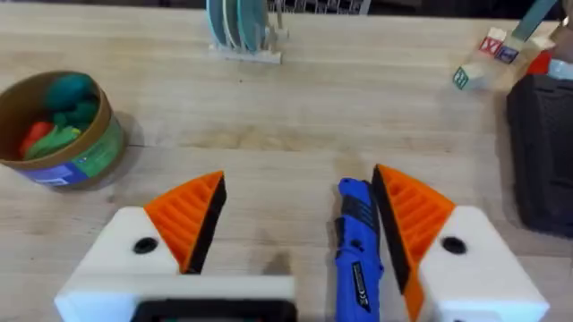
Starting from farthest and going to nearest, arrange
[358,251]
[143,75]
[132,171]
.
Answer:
[143,75], [132,171], [358,251]

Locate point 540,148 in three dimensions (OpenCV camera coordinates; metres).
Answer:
(0.317, -0.010, 0.415)

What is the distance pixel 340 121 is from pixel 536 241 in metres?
0.300

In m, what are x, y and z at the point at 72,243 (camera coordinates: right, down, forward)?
(-0.271, 0.109, 0.409)

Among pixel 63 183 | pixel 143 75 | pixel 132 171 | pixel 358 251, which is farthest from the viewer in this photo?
pixel 143 75

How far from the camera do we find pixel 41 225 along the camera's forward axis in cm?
41.9

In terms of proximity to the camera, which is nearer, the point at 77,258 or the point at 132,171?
the point at 77,258

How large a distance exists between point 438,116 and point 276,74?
268 mm

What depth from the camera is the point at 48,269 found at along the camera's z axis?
1.291 feet

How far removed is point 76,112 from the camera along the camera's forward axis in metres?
0.430

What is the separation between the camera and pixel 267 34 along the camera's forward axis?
0.560 meters

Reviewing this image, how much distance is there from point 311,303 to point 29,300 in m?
0.324

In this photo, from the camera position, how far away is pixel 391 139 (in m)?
0.487

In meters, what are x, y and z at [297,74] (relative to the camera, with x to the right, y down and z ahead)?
(0.012, -0.138, 0.550)

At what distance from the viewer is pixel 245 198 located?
1.446 feet

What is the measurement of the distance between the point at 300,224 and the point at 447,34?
45.4 centimetres

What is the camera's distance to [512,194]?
446 mm

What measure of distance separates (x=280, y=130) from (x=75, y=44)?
41.2 centimetres

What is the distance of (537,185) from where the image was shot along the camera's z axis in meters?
0.400

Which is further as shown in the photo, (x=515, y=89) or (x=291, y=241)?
(x=515, y=89)

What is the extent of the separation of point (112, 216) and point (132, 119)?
0.155m

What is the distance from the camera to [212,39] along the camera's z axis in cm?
59.2
